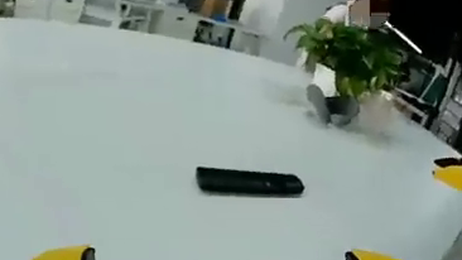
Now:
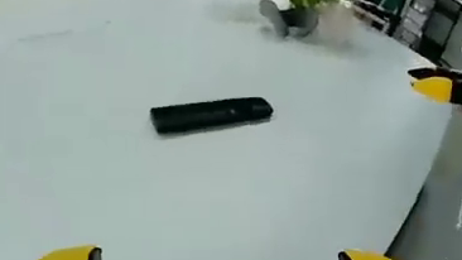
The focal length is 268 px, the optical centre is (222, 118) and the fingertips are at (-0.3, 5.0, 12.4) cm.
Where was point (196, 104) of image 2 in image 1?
[237, 171]
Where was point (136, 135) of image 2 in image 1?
[177, 187]
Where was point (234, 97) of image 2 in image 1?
[272, 172]
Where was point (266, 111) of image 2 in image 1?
[298, 188]
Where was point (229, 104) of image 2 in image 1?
[266, 176]
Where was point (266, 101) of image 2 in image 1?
[300, 179]
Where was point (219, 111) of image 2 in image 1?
[256, 181]
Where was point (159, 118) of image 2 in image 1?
[203, 176]
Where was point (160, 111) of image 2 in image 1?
[205, 171]
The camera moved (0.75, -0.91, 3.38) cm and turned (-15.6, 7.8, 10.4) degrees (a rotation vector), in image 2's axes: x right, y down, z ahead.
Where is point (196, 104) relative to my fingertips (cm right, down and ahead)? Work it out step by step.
Same point in image 1: (237, 171)
Lens distortion: small
With the camera's turn undone = (237, 171) rotated by (15.6, -7.8, -10.4) degrees = (203, 97)
Shift in x = 203 − 196 = 7 px, too small to triangulate
Estimated depth ≈ 31.3 cm
Right of the camera = (x − centre x) × depth / focal length = (196 − 222) × 31.3 / 268 = -3.0 cm
Down from the camera = (y − centre y) × depth / focal length = (104 − 118) × 31.3 / 268 = -1.6 cm
From the fingertips = (right, down, depth) − fingertips = (-3.0, -1.6, 31.3) − (-0.3, 5.0, 12.4) = (-2.7, -6.6, 18.9) cm
Is that point where the fingertips would close? no
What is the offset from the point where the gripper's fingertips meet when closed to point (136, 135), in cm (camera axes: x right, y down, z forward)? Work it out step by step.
Same point in image 1: (177, 187)
Lens distortion: too large to triangulate
Estimated depth ≈ 27.0 cm
Right of the camera ≈ -9.0 cm
Down from the camera ≈ 1.8 cm
From the fingertips = (right, down, depth) − fingertips = (-9.0, 1.8, 27.0) − (-0.3, 5.0, 12.4) = (-8.7, -3.2, 14.6) cm
Is that point where the fingertips would close? no
